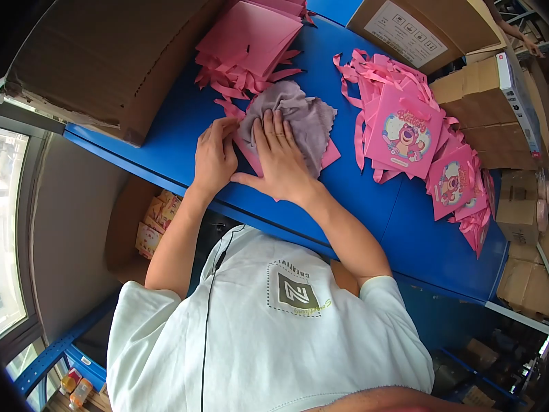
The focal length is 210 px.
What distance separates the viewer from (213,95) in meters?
0.39

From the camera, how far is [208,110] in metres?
0.39

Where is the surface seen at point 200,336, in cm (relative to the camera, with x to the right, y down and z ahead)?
(-7.4, 12.6, 16.7)

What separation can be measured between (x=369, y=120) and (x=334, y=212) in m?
0.21

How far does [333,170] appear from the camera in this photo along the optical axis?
1.401 feet

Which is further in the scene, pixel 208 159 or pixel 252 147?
pixel 252 147

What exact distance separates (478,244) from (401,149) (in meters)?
0.50

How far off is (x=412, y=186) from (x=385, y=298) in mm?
293

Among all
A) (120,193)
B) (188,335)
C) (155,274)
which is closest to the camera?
(188,335)

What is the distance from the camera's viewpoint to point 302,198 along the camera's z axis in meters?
0.36

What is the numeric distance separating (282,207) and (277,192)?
1.51 inches

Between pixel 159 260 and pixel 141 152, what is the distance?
0.750ft

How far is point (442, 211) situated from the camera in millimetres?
442

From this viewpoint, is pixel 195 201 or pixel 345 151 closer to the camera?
pixel 195 201

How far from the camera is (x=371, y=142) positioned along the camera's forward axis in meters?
0.39

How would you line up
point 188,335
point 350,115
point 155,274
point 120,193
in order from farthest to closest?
1. point 120,193
2. point 350,115
3. point 155,274
4. point 188,335

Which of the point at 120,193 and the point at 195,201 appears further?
the point at 120,193

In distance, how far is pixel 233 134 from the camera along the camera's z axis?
38.2 centimetres

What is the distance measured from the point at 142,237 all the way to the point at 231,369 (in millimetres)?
1404

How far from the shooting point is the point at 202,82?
383 millimetres

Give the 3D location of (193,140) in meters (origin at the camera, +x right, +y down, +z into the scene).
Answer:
(-0.162, -0.130, 0.381)

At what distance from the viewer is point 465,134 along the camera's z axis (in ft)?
1.26

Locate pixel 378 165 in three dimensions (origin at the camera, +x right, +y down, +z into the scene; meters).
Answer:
(0.222, -0.088, 0.408)
